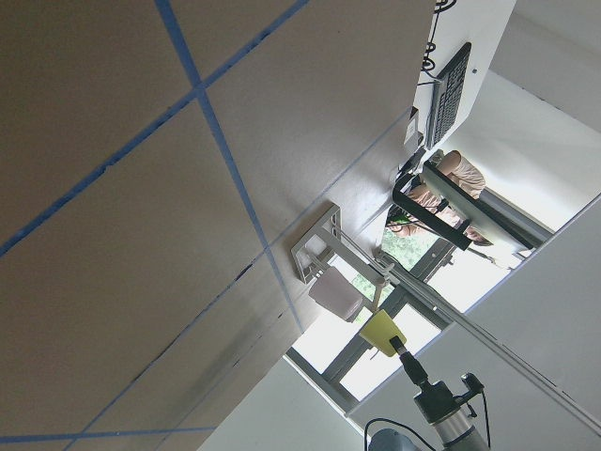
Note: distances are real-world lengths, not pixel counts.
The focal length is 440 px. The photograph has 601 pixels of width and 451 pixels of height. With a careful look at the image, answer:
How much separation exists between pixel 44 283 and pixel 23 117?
0.559ft

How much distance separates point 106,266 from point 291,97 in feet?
0.894

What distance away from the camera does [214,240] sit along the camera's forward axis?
580mm

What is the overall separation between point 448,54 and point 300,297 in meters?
0.736

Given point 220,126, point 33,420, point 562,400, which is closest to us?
point 220,126

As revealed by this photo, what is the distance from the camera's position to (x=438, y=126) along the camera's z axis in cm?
143.5

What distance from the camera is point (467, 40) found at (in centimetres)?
116.9

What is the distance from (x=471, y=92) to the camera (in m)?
1.569

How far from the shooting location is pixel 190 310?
0.664 meters

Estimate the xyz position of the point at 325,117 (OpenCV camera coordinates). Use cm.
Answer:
(3.4, -15.1, 59.9)

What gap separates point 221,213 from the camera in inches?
21.59

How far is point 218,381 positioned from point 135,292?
0.604m

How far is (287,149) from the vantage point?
57.6 cm

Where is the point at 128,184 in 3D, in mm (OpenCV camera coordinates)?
(-155, -39, 391)

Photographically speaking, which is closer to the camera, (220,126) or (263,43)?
(263,43)

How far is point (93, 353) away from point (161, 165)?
0.890 ft

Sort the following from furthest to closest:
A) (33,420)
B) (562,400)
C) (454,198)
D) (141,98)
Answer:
(562,400)
(454,198)
(33,420)
(141,98)

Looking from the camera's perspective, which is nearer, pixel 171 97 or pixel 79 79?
pixel 79 79

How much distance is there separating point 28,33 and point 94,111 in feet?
0.238

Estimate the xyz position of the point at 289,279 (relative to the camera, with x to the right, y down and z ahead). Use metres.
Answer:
(-0.025, 0.113, 0.956)

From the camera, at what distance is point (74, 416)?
1.955 ft

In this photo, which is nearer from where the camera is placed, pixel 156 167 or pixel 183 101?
pixel 183 101

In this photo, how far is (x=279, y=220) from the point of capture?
0.702 metres
